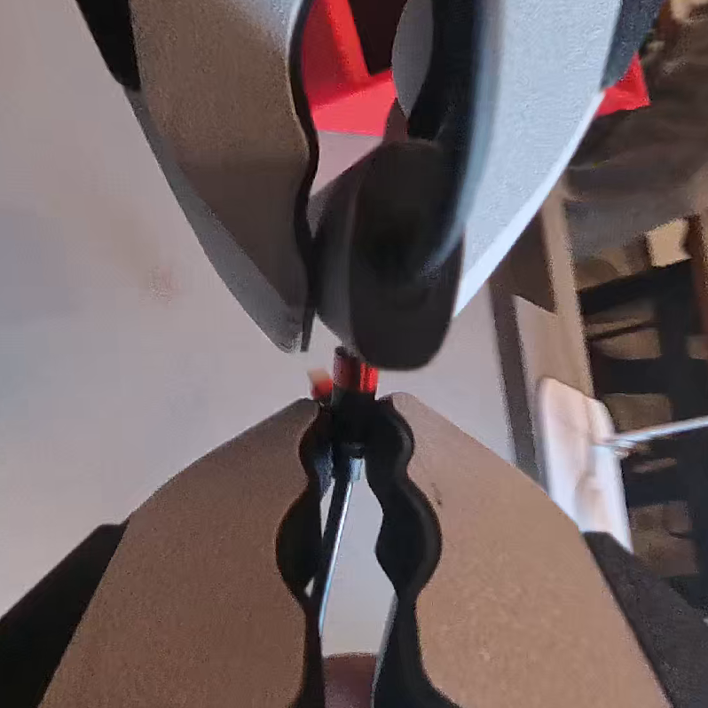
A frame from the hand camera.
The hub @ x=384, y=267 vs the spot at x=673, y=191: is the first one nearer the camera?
Yes

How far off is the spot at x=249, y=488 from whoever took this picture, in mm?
101

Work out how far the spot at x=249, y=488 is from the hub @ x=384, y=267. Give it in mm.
36

